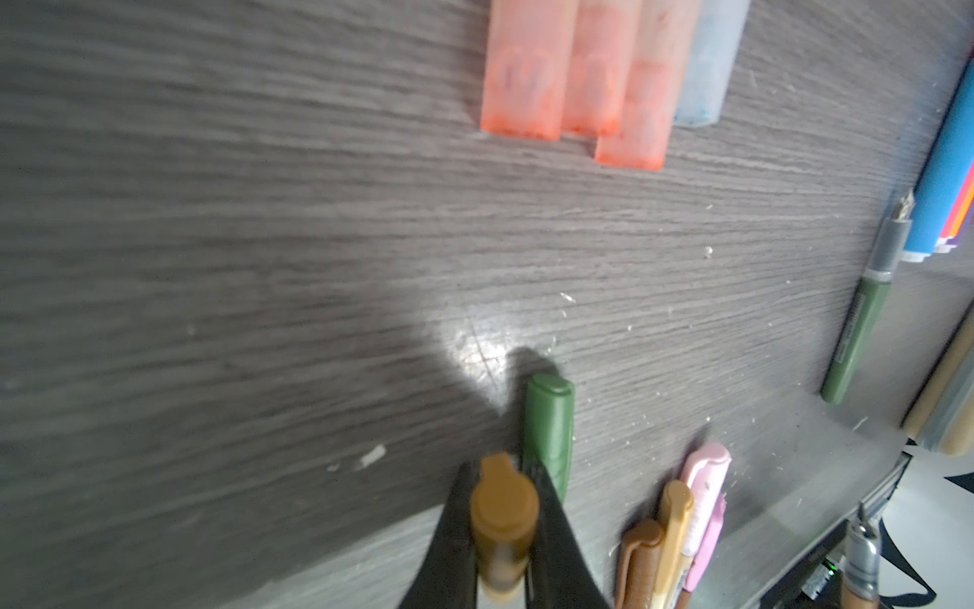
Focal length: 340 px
The green pen at (894,231): how do the jaws need to move on all three axes to get there?
Options: 8 in to the left, 1 in down, 4 in forward | 8 in to the right, 1 in down, 4 in forward | 8 in to the left, 1 in up, 4 in forward | 8 in to the right, 1 in up, 4 in forward
=> 8 in to the right, 1 in up, 4 in forward
Hey, is the hand aimed at the green cap at (549,404) to within about 0.5 in?
Options: Yes | No
=> No
Quick sanity check: is the brown pen cap at (640,550) closer than 3 in to the end effector tips?
Options: No | Yes
=> No
